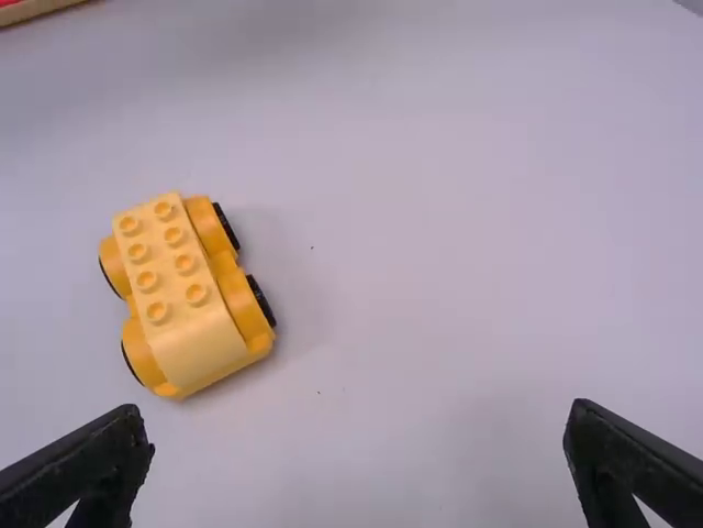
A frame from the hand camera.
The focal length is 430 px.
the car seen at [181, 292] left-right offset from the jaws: 7 centimetres left
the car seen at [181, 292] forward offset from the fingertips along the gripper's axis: 8 centimetres
